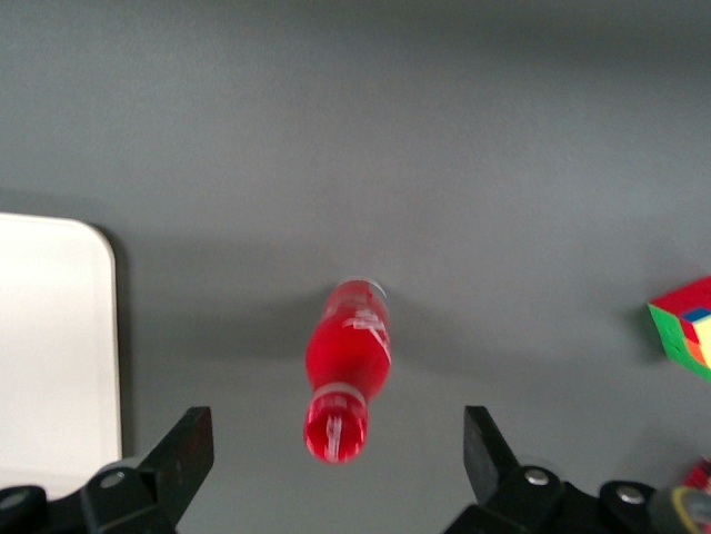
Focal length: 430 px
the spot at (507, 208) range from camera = 35.0 cm
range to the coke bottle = 22.3 cm
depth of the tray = 37.6 cm
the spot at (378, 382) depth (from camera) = 23.4 cm
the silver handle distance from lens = Can't see any silver handle
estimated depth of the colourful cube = 32.7 cm
